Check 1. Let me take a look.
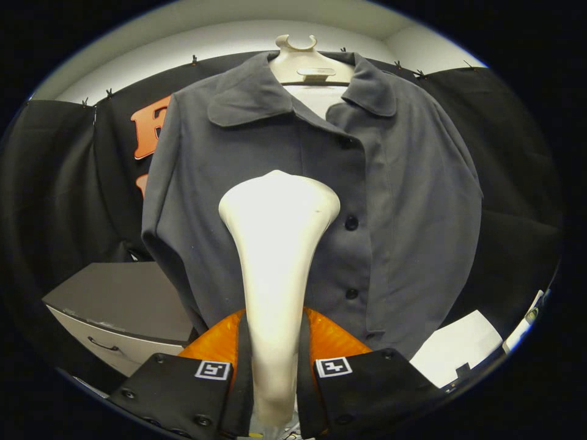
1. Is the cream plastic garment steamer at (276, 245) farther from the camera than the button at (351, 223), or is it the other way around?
The button.
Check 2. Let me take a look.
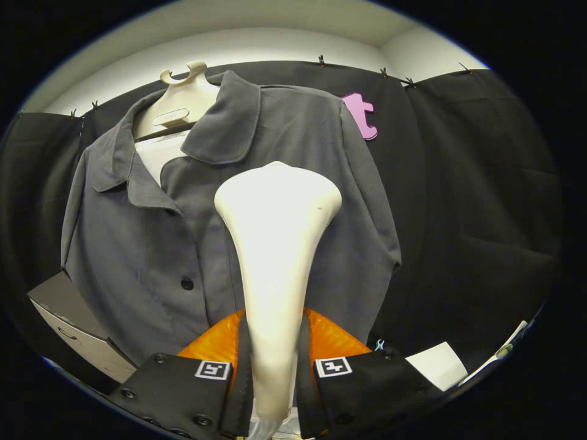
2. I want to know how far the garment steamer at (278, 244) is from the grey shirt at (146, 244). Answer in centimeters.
16.0 centimetres.
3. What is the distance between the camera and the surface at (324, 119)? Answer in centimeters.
18.9 centimetres.
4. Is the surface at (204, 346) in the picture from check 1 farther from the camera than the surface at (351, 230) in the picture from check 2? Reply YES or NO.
NO.
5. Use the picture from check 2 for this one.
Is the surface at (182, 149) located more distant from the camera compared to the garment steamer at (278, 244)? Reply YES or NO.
YES.
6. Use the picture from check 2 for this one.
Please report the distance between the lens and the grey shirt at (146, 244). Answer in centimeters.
17.1 centimetres.
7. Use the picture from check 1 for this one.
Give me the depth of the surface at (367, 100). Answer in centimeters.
18.2 centimetres.
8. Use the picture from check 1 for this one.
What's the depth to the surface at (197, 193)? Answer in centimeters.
18.2 centimetres.
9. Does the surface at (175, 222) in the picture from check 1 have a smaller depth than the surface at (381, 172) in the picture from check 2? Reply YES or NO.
YES.
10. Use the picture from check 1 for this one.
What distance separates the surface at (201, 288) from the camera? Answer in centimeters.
17.5 centimetres.
